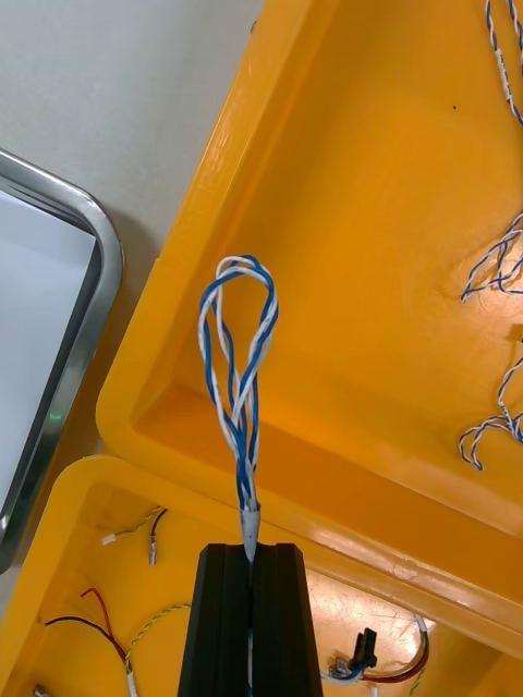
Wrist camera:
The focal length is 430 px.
### Which is nearest the camera out of the point at (86, 672) and the point at (155, 343)?
the point at (155, 343)

### Which is nearest the camera out of the point at (31, 315) and the point at (221, 149)?
the point at (221, 149)

### how far is it the point at (86, 672) to the point at (466, 269)
about 15.2 inches

### Find the distance between the point at (22, 659) and the camera.
about 10.2 inches

### What distance separates the point at (466, 269) from the camera?
about 9.3 inches

